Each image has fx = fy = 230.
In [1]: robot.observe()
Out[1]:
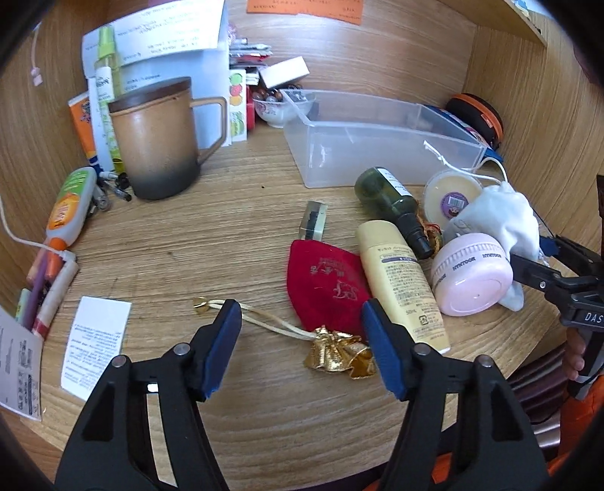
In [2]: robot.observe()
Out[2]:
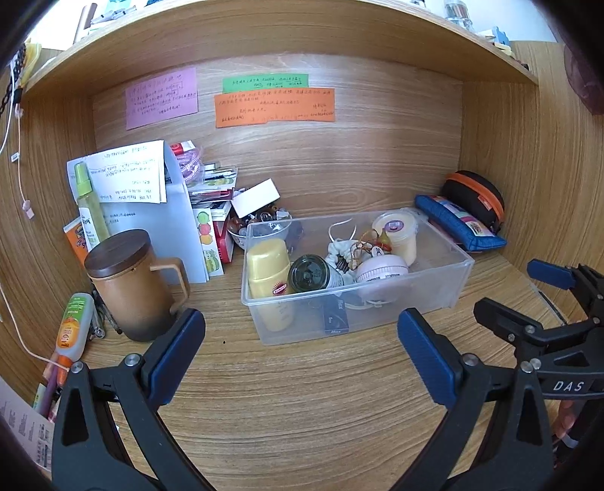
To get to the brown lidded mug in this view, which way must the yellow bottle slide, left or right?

Left.

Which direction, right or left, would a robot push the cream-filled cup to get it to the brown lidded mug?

Left.

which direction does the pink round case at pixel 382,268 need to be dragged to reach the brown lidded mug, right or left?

Left.

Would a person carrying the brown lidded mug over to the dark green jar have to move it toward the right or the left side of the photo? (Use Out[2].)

Right.

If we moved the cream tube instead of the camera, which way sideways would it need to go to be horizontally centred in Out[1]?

Left.

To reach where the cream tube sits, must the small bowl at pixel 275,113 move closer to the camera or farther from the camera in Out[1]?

Closer.

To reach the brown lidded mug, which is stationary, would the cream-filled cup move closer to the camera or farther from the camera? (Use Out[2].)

Closer.

